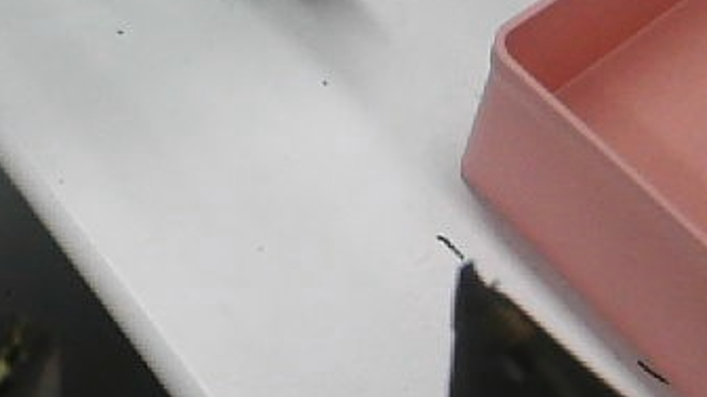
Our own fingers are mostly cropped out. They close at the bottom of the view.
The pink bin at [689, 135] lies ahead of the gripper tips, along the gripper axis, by thirty-seven centimetres.
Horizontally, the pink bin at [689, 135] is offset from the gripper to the right.
